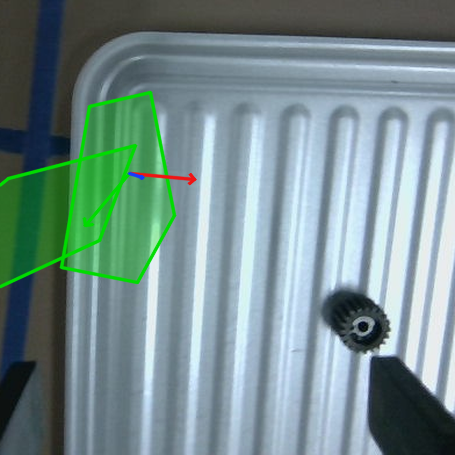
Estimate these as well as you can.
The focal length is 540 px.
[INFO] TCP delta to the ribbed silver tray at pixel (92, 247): Left 1.5 inches, then up 0.9 inches, then forward 2.2 inches
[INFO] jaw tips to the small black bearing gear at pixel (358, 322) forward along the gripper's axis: 2.3 inches
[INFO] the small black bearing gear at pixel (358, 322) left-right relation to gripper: Right
